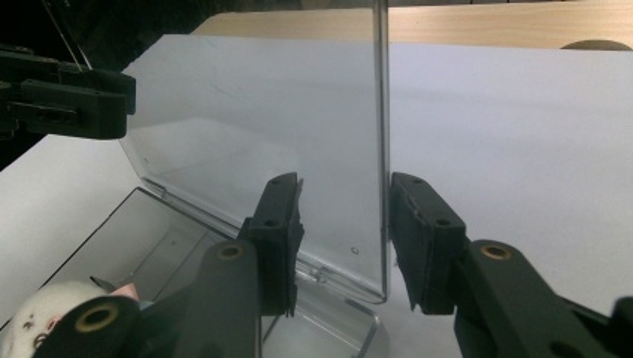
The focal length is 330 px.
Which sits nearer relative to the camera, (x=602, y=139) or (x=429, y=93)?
(x=602, y=139)

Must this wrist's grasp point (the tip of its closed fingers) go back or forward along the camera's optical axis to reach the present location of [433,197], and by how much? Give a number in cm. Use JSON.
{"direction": "back", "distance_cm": 2.9}

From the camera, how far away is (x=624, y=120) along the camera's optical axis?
0.606 ft

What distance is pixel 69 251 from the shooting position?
10.65 inches

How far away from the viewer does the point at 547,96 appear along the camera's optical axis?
212 millimetres

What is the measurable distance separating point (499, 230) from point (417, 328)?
0.067 metres

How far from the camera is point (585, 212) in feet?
0.530

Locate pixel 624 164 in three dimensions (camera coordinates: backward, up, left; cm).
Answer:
(-17.0, 0.7, -16.3)

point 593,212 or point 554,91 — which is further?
point 554,91

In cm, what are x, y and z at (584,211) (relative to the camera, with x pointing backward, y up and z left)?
(-16.2, -1.6, -13.5)

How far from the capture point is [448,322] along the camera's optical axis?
5.96 inches

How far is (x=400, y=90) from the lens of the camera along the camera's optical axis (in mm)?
260

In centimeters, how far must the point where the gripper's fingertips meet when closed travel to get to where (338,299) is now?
8.4

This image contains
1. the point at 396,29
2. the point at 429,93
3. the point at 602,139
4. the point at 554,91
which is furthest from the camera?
the point at 396,29

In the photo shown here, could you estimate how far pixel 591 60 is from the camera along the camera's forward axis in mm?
218

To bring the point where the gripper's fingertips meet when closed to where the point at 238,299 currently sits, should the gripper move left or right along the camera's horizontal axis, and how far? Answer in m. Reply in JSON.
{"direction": "left", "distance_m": 0.022}

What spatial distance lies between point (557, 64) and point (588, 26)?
91 millimetres

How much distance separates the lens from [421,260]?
0.249 ft

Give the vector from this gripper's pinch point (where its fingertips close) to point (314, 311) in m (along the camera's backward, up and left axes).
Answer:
(-0.061, -0.065, 0.010)

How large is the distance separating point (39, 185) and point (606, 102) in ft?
1.673

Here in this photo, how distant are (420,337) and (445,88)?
0.178 m

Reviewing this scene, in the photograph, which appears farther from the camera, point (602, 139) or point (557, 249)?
point (602, 139)

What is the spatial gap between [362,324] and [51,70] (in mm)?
216

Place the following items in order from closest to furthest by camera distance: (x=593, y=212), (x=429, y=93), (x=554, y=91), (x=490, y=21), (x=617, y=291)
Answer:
(x=617, y=291) → (x=593, y=212) → (x=554, y=91) → (x=429, y=93) → (x=490, y=21)

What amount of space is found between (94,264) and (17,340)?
0.053 metres

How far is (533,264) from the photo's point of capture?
0.508 feet

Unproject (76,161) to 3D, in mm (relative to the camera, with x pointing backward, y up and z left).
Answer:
(-360, 19, 268)
